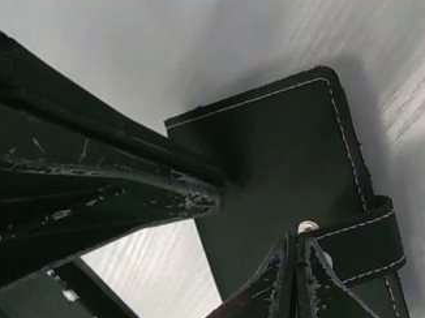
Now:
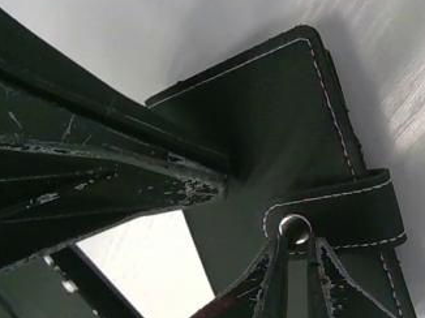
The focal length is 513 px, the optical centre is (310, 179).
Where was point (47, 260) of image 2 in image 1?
[48, 271]
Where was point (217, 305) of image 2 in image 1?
on the gripper
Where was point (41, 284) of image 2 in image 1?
[40, 294]
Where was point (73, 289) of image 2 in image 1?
[74, 298]
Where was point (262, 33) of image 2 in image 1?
[263, 62]
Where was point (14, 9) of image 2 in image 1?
[20, 33]
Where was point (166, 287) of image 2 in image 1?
[167, 293]
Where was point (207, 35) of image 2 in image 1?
[212, 63]
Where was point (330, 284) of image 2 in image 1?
on the gripper
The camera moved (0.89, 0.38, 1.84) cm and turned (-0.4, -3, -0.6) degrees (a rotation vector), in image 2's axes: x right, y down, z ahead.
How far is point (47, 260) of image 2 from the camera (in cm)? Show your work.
Same point in image 1: (48, 271)
Lens distortion: small
With the camera's turn undone = (48, 271) rotated by (0.4, 3, 0.6) degrees = (80, 263)
Shift in x = 80 - 47 = 33 px
Pixels from centre = 80 - 310 = -230 px
Depth = (focal length * move right - pixels from centre * move ahead) / shift = (513 * 0.89 - (-230) * 1.84) / 33 = (456.57 - (-423.2)) / 33 = 879.77 / 33 = 26.7 cm
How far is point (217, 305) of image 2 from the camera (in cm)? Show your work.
Same point in image 1: it moves with the camera, so can't triangulate
Estimated depth: about 9.3 cm
